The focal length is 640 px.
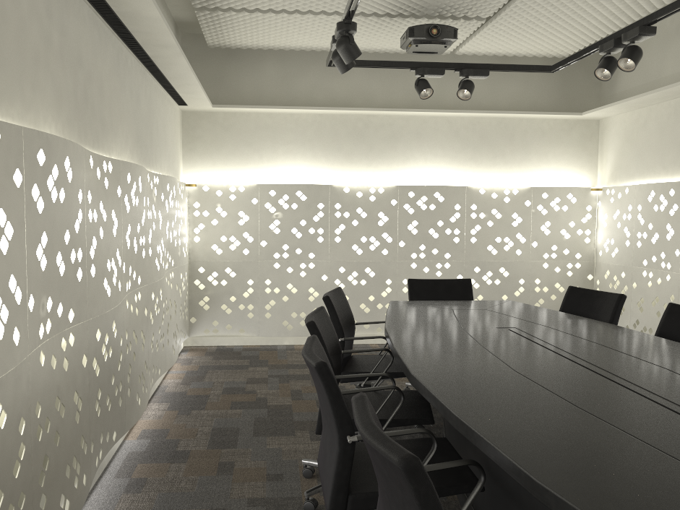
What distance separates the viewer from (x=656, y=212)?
4.84 meters

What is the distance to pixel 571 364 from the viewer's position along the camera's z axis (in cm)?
223

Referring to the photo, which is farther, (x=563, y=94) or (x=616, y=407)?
(x=563, y=94)

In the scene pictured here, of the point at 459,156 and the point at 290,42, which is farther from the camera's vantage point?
the point at 459,156

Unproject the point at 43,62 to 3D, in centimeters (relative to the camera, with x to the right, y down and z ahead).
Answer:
(-99, -64, 212)

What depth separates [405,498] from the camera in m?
1.16

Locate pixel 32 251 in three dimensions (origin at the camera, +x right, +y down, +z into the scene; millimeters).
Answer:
(-900, -12, 1858)

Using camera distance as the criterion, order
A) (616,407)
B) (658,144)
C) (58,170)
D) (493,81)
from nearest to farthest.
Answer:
(616,407)
(58,170)
(658,144)
(493,81)

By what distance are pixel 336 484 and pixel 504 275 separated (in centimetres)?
414

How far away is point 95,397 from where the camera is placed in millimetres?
2521

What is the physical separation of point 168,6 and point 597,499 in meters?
4.53

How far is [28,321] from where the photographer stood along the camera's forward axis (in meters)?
1.83

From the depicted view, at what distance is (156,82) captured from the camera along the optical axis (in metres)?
4.22

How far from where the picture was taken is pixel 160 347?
4074mm

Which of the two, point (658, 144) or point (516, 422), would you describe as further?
point (658, 144)

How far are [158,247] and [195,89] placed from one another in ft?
4.09

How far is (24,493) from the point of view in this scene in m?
1.80

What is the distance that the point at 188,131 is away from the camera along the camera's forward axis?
5.44 metres

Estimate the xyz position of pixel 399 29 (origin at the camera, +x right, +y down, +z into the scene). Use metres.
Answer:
(0.43, -1.63, 4.65)

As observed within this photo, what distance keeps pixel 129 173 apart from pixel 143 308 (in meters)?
0.81

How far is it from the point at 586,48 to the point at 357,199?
236 centimetres

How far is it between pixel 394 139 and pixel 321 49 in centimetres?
100

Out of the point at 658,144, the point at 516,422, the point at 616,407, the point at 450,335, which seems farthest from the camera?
the point at 658,144
